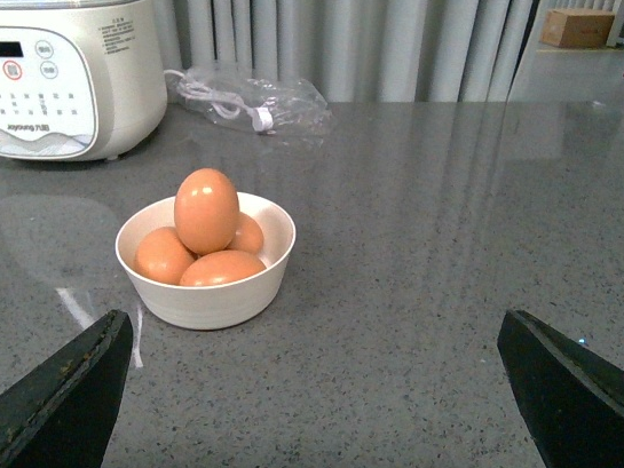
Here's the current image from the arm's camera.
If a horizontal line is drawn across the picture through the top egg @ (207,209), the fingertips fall below it.
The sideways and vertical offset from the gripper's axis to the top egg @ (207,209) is 0.046 m to the left and 0.064 m down.
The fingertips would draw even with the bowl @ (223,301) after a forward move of 0.129 m.
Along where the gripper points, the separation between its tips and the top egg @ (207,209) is 0.169 m.
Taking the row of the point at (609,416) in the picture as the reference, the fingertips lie above it.
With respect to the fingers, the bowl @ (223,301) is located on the left.
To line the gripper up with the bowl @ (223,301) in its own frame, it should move 0.035 m to the left and 0.103 m down.
